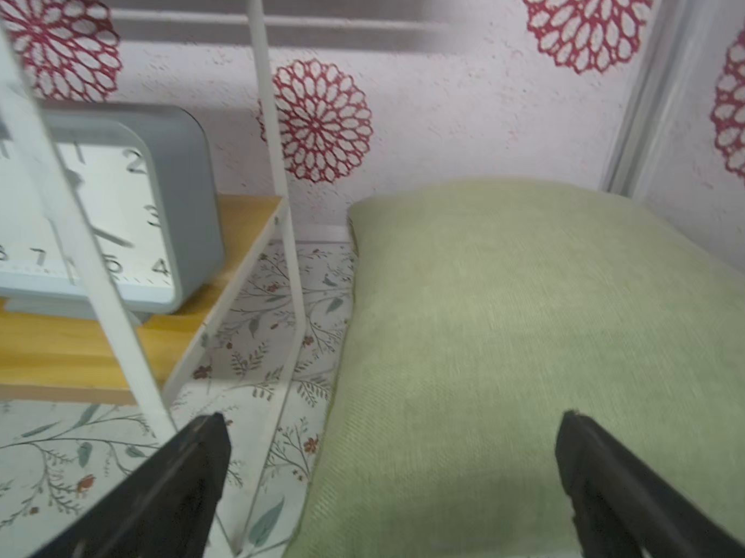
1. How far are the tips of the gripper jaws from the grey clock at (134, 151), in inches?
roughly 6.4 in
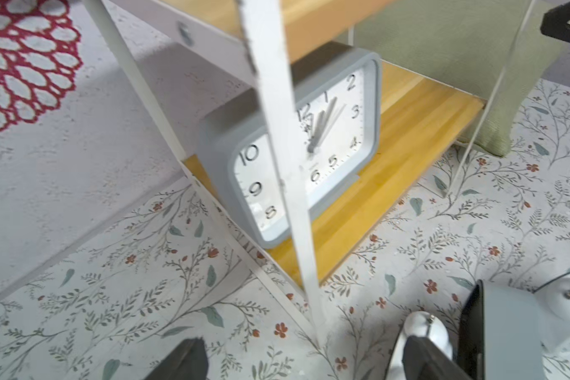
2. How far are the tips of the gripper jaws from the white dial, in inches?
roughly 6.3 in
